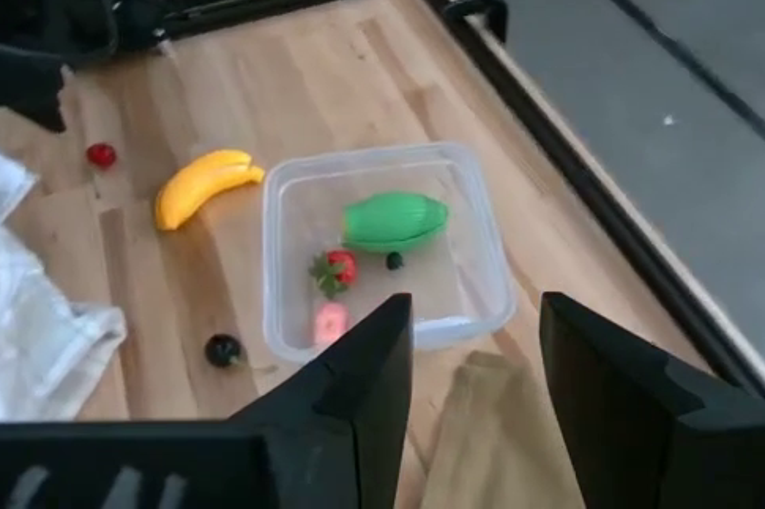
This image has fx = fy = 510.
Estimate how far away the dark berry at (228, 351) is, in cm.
36.6
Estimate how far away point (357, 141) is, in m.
0.511
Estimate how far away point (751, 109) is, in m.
1.810
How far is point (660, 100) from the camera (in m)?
1.817
